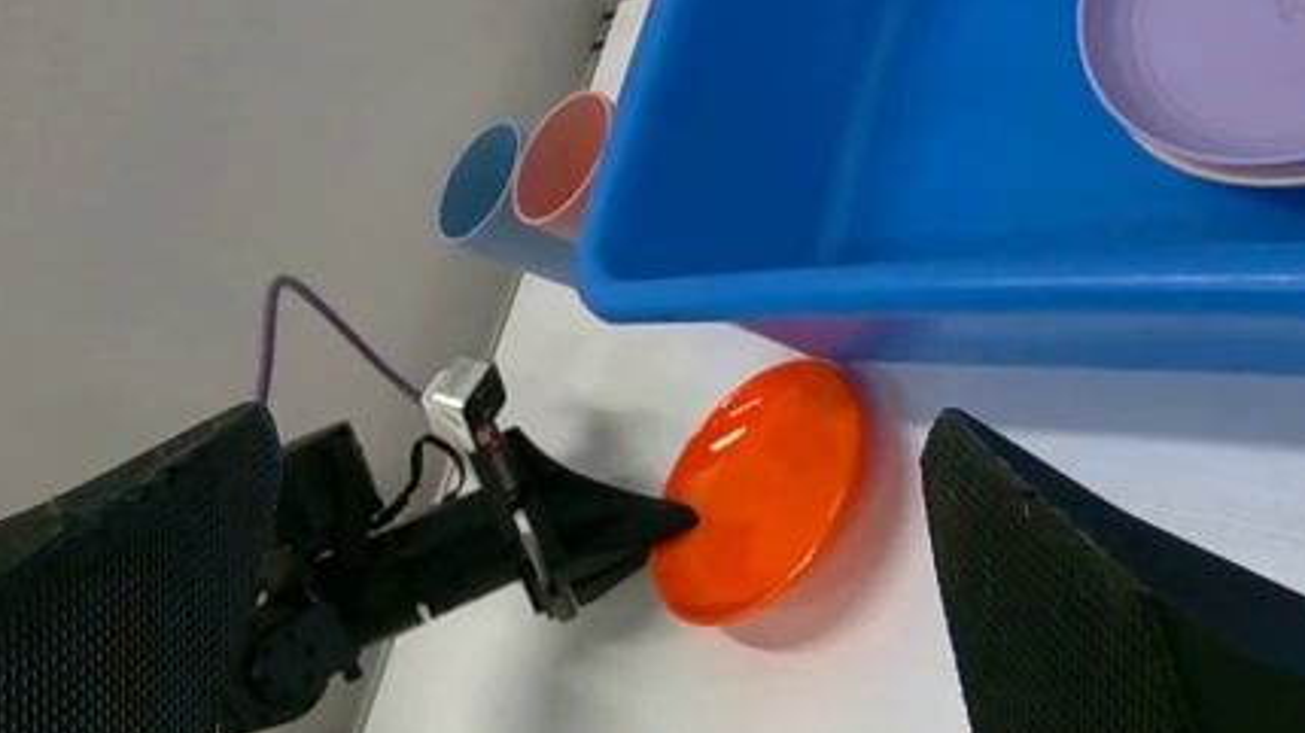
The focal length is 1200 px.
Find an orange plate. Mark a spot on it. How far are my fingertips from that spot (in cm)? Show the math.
Where the fingertips would meet: at (596, 431), depth ≈ 14.9 cm
Orange plate: at (771, 469), depth ≈ 63.7 cm
Forward = object depth - fingertip depth = 63.7 - 14.9 = 48.8 cm
Right of the fingertips ≈ 7.3 cm
Down from the fingertips ≈ 8.4 cm
Total distance = sqrt(forward^2 + right^2 + down^2) = sqrt(48.8^2 + 7.3^2 + 8.4^2) = 50.1 cm
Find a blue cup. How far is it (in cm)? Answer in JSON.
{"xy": [479, 217], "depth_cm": 77.9}
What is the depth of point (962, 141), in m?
0.632
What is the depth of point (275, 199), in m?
0.867
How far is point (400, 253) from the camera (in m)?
0.928
